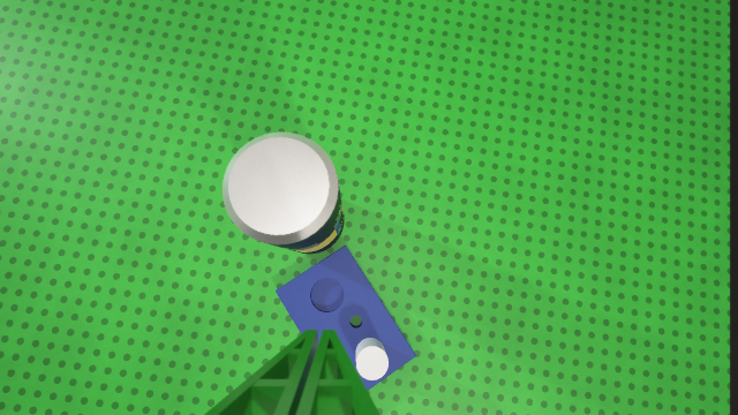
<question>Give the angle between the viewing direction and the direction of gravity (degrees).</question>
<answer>9 deg.</answer>
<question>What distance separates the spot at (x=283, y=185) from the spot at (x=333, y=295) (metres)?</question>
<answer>0.141 metres.</answer>
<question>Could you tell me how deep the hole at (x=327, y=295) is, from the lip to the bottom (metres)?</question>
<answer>0.006 metres.</answer>
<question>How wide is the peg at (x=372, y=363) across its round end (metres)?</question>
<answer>0.021 metres.</answer>
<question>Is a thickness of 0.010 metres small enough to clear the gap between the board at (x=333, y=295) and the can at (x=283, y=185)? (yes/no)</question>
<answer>No.</answer>
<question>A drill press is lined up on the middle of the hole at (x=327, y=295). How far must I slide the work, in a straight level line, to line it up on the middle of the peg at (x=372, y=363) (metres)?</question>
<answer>0.053 metres.</answer>
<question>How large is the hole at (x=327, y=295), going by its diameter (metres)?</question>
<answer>0.025 metres.</answer>
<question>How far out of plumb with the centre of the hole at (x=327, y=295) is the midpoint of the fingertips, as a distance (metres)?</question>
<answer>0.010 metres.</answer>
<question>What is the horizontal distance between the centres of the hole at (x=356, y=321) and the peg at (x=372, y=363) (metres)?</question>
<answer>0.024 metres.</answer>
